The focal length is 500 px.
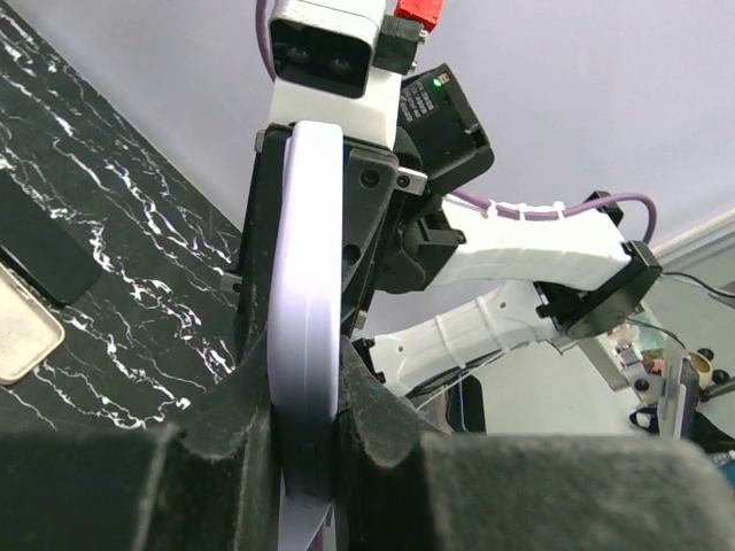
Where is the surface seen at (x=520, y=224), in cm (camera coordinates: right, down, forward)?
(12.2, -4.1, 41.5)

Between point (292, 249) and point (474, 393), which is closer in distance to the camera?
point (292, 249)

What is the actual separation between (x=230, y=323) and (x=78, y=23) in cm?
47.0

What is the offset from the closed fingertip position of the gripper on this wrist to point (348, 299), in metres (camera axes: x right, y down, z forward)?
(0.009, -0.008, 0.094)

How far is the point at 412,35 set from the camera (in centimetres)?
19.8

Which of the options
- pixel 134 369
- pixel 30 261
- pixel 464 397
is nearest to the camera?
pixel 30 261

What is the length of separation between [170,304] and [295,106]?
41.3 centimetres

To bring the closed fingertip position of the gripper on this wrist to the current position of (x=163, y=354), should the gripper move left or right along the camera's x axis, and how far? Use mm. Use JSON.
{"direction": "left", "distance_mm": 203}

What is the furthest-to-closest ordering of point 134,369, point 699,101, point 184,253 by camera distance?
point 699,101 → point 184,253 → point 134,369

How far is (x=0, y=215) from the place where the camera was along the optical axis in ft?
1.42

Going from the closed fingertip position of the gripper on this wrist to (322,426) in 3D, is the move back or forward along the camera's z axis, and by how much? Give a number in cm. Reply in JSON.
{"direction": "back", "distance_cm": 5.6}

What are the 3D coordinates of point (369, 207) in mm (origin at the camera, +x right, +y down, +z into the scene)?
(0, -29, 212)

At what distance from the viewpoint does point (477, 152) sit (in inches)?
11.71

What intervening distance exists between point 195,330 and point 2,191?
24.8cm

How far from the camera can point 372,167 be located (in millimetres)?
208

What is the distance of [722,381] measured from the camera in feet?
8.73

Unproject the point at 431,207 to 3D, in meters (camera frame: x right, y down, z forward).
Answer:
(0.041, -0.045, 0.336)

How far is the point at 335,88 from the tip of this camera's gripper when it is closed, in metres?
0.12

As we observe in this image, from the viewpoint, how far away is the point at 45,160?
20.41 inches

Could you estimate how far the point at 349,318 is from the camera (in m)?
0.25

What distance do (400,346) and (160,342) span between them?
0.881ft

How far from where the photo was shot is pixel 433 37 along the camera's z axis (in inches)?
25.66

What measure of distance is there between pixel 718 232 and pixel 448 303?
1.302 ft

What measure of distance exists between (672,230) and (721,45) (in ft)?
0.83

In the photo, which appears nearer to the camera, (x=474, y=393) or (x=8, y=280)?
(x=8, y=280)

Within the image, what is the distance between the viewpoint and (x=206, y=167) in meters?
0.75

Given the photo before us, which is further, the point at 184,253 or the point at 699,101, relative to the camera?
the point at 699,101
